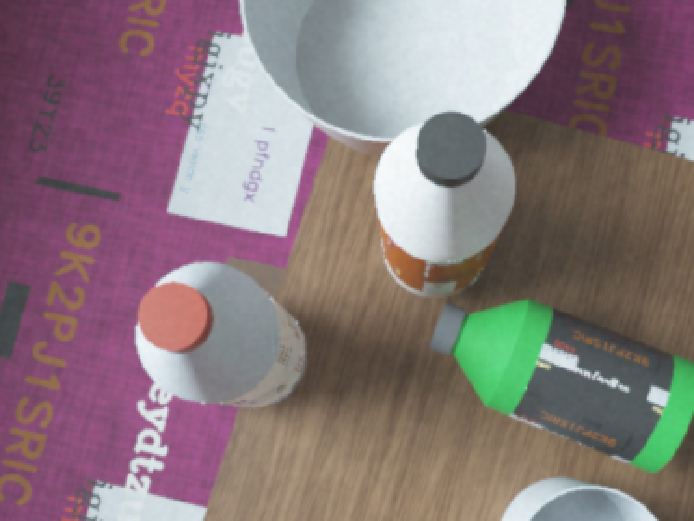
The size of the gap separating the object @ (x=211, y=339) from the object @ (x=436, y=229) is 0.069 m.
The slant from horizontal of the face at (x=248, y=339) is 59°.
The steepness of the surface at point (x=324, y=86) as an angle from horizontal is 0°.
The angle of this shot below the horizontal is 77°.
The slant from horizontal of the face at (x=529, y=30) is 76°.
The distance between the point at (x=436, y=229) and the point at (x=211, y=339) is 0.117 m.
